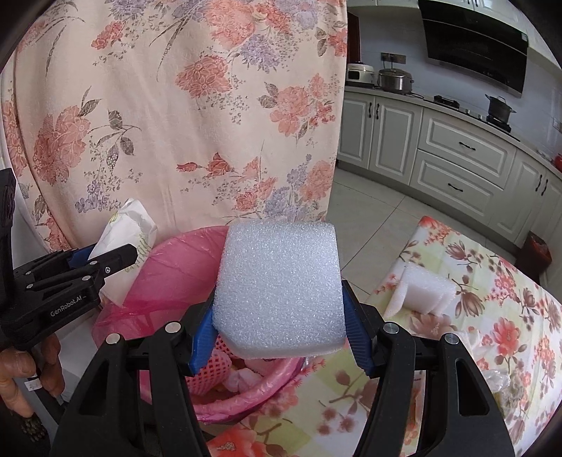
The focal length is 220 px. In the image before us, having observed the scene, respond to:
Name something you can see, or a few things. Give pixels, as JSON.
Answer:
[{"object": "floral-clothed worktop", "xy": [492, 316]}]

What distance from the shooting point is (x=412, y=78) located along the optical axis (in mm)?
1300

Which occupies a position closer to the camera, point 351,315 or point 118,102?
point 351,315

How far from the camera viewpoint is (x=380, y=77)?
1.249 metres

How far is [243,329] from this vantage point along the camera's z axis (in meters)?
0.083

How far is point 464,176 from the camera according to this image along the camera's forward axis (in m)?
1.069

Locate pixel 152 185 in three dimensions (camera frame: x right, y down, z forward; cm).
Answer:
(-20.1, -7.3, 28.9)

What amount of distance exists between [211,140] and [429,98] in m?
1.774

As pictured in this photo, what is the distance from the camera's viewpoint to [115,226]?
0.494 ft

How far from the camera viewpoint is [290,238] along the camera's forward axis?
11.1cm

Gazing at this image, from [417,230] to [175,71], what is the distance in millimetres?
499

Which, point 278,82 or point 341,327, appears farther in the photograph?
point 278,82

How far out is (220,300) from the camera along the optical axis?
0.297ft

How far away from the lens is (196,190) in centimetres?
34.8

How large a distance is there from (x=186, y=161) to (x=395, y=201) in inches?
61.06

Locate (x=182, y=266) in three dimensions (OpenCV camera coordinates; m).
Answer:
(-0.150, 0.051, 0.302)

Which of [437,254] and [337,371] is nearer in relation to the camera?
[337,371]

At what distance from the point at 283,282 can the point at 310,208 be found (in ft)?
1.707
